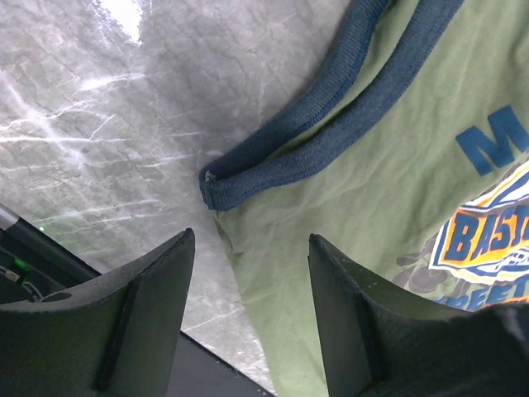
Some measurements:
Is it true that the part of the cloth located at x=369, y=173 is anywhere but the left half of the image?
=> Yes
If the gripper is at the image centre, which way, right or left, must it move in the image to get away from the cloth located at x=369, y=173?
=> Left
